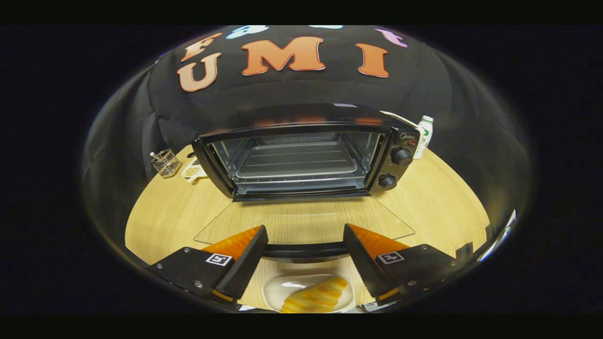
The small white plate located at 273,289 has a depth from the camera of 17 centimeters.
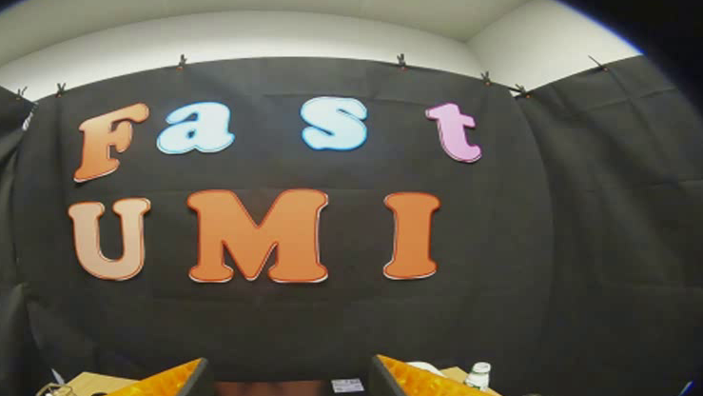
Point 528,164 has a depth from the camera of 99 centimeters.
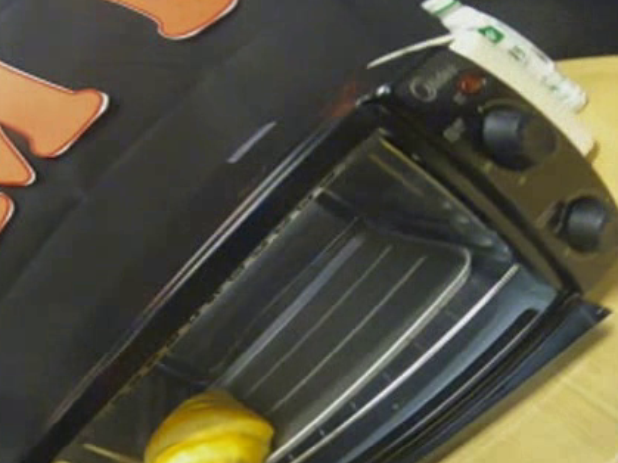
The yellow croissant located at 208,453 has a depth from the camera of 24 centimeters.
